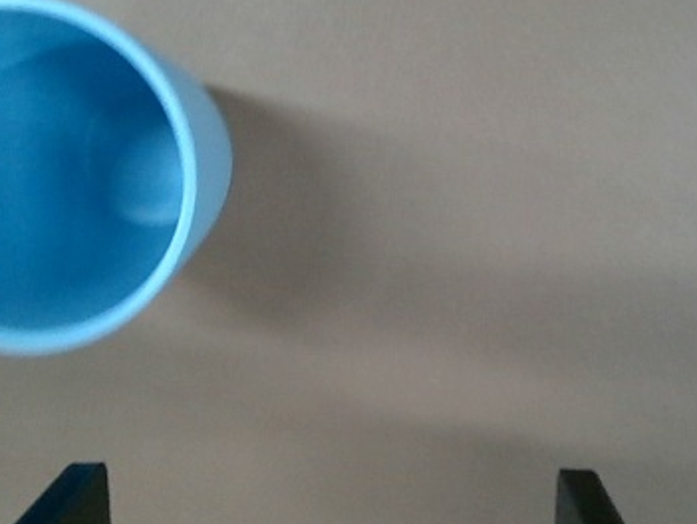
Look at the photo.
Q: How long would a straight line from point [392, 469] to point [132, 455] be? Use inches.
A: 3.8 inches.
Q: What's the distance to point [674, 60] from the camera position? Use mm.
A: 257 millimeters.
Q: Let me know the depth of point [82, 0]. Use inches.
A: 10.4 inches.
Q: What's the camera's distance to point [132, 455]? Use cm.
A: 29.3 centimeters.
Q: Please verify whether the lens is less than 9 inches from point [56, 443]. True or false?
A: False.
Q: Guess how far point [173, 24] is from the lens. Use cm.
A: 26.4 centimeters.
